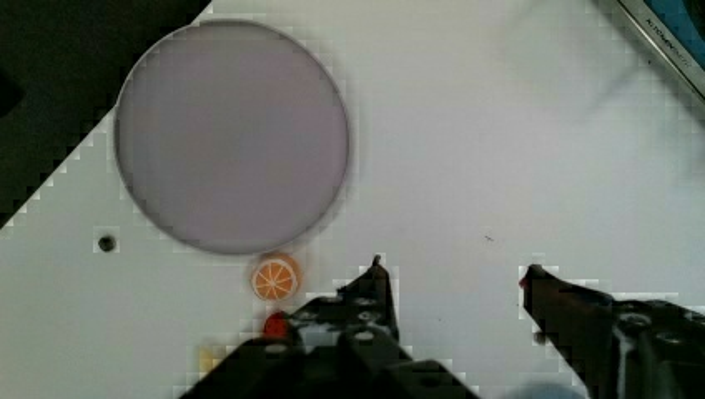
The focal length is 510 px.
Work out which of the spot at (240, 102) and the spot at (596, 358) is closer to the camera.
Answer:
The spot at (596, 358).
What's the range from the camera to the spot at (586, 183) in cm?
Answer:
54.8 cm.
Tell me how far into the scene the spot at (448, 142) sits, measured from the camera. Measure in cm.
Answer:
54.7 cm.
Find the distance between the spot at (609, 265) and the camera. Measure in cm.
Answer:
54.5 cm.
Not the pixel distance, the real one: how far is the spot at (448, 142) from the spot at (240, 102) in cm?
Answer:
21.9 cm.
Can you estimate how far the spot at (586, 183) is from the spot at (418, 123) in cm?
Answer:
19.0 cm.
